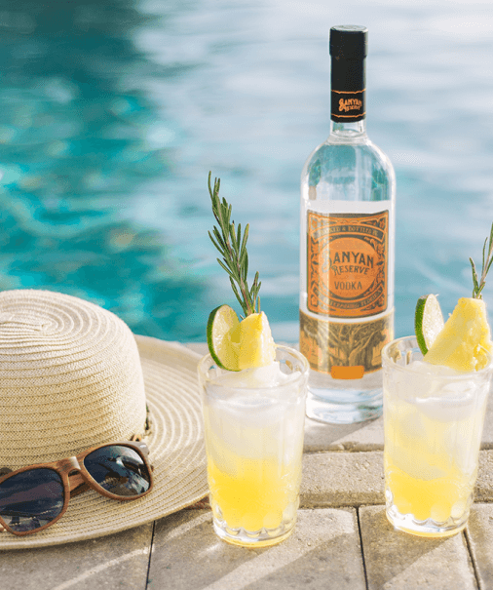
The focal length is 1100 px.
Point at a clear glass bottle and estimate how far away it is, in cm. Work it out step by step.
Pixel: (347, 251)
Endpoints: (344, 420), (350, 25)
Size in the image = sqrt((350 - 344)**2 + (420 - 25)**2) = 395 px
Physical size ~ 32.9 cm
Distance from the camera = focal length * physical size / size in the image = 1100 * 32.9 / 395 = 91.6 cm
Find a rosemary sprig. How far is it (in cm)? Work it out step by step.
Pixel: (233, 252)
Endpoints: (209, 172), (251, 313)
Size in the image = sqrt((251 - 209)**2 + (313 - 172)**2) = 147 px
Physical size ~ 10.0 cm
Distance from the camera = focal length * physical size / size in the image = 1100 * 10.0 / 147 = 74.8 cm
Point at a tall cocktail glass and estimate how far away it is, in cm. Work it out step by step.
Pixel: (254, 446)
Endpoints: (250, 545), (276, 346)
Size in the image = sqrt((276 - 250)**2 + (545 - 346)**2) = 201 px
Physical size ~ 13.3 cm
Distance from the camera = focal length * physical size / size in the image = 1100 * 13.3 / 201 = 72.8 cm
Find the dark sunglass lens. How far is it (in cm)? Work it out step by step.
Pixel: (119, 470)
Endpoints: (88, 455), (150, 484)
Size in the image = sqrt((150 - 88)**2 + (484 - 455)**2) = 68 px
Physical size ~ 5.0 cm
Distance from the camera = focal length * physical size / size in the image = 1100 * 5.0 / 68 = 80.9 cm
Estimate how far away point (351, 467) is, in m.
0.864
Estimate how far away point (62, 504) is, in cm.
77.4
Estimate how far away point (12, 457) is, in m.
0.812
